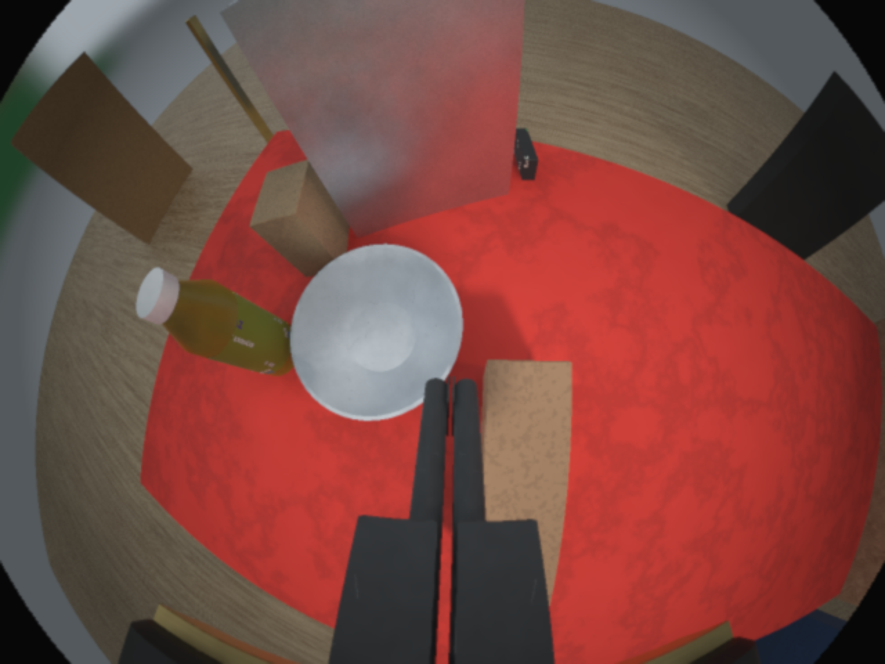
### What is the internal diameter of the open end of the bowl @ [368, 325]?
Roughly 12.6 cm

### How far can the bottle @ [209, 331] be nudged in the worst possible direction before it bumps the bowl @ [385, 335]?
Roughly 1.1 cm

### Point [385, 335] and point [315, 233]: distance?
Roughly 9.6 cm

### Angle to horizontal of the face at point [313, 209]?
Roughly 90°

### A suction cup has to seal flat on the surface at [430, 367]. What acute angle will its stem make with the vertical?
Roughly 41°

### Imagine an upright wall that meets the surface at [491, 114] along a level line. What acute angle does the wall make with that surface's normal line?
Roughly 90°

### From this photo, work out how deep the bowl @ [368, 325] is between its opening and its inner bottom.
Roughly 3.0 cm

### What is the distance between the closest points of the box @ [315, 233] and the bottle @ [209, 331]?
Roughly 4.6 cm

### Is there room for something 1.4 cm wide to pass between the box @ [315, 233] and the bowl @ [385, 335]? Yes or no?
No

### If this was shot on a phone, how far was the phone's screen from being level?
Roughly 16°

